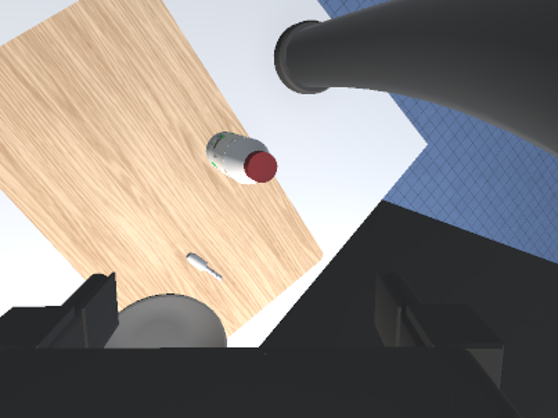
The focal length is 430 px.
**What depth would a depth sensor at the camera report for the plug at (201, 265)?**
approx. 54.0 cm

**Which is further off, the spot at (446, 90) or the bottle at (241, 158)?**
the bottle at (241, 158)

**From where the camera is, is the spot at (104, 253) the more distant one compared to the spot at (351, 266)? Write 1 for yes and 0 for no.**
0

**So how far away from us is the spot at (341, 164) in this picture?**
approx. 59.9 cm

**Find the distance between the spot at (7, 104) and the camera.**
approx. 42.9 cm

